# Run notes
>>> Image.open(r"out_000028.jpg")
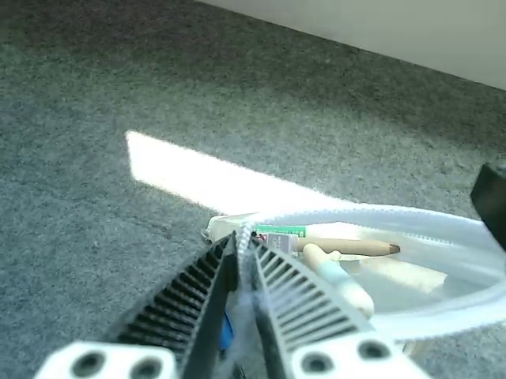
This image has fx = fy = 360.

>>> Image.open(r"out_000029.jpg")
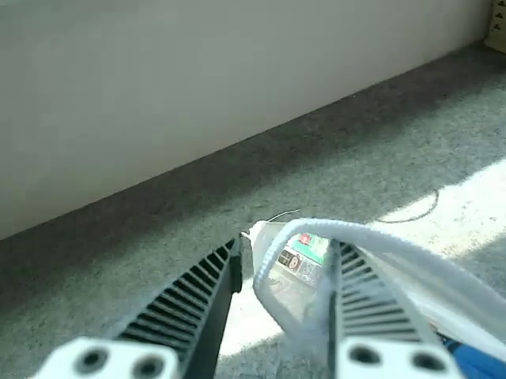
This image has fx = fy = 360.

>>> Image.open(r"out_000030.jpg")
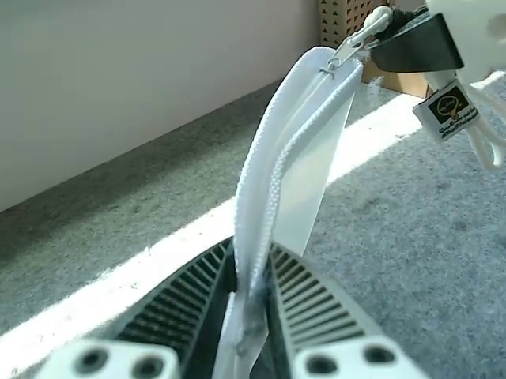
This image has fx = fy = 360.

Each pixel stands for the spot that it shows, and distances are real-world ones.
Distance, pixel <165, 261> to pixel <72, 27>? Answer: approximately 11.9 inches
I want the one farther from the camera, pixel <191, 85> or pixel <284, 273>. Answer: pixel <191, 85>
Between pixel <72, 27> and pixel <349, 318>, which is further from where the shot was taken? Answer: pixel <72, 27>
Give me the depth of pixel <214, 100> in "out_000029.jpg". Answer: approximately 20.5 inches
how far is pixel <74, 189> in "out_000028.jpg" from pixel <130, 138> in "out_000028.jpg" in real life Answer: approximately 2.8 inches
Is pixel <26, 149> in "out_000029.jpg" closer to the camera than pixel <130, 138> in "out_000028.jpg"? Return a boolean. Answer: false
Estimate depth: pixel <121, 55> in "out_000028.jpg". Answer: approximately 15.8 inches
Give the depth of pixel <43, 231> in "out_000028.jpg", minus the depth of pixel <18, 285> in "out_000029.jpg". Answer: -6.5 inches
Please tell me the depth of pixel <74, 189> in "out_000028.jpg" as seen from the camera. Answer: approximately 12.9 inches
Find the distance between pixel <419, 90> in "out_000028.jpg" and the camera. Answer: approximately 16.2 inches
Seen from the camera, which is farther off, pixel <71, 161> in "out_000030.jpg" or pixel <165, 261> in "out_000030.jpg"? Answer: pixel <71, 161> in "out_000030.jpg"
